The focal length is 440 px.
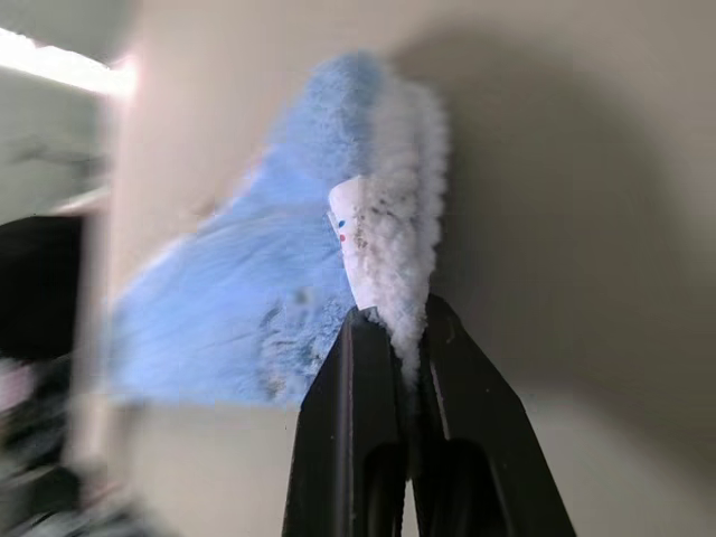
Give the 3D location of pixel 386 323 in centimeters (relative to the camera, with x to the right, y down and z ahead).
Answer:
(0.6, 0.9, 7.4)

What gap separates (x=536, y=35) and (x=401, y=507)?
99 mm

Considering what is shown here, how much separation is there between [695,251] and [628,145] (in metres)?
0.023

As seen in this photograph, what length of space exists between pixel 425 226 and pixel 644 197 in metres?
0.040

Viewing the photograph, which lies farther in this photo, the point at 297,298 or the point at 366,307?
the point at 297,298

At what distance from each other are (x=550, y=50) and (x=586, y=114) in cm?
1.8

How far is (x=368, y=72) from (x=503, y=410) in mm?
92

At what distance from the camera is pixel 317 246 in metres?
0.116

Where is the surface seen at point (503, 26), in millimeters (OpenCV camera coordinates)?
(35, -57, 102)

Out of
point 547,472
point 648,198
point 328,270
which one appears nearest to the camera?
point 547,472

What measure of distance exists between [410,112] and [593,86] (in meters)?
0.039

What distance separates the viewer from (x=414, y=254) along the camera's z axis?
80mm

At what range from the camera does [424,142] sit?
0.099m

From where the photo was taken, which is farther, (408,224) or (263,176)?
(263,176)

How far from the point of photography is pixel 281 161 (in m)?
0.134

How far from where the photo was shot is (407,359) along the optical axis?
71 millimetres

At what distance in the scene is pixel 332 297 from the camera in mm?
108

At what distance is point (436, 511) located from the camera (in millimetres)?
65

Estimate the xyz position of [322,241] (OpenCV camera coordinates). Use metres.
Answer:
(-0.008, -0.007, 0.115)

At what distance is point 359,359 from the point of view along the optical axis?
0.222 feet

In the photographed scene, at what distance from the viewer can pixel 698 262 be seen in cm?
7.4

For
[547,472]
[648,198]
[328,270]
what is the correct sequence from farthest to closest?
[328,270], [648,198], [547,472]

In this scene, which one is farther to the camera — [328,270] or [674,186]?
[328,270]
